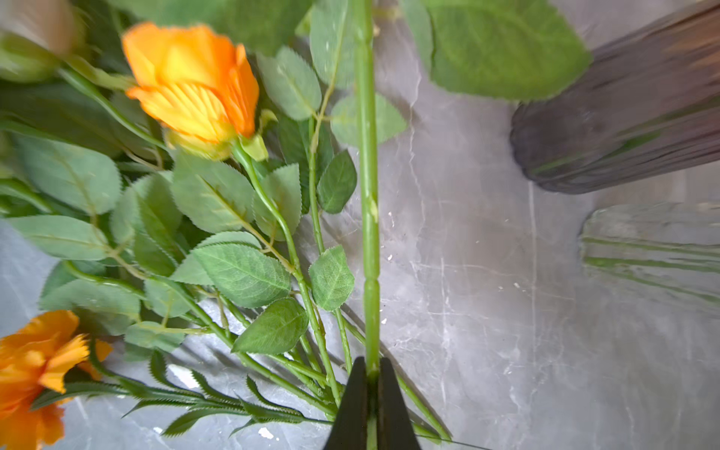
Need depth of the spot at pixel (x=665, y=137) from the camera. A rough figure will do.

14 cm

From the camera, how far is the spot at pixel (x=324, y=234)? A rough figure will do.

21 cm

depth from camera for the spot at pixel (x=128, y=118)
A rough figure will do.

15 cm

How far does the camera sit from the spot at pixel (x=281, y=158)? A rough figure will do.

18 cm

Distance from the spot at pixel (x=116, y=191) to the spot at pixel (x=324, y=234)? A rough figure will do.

13 cm

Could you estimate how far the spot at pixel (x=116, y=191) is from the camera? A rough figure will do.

15 cm

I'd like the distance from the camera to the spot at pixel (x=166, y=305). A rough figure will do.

17 cm

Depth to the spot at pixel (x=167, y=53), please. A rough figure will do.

12 cm

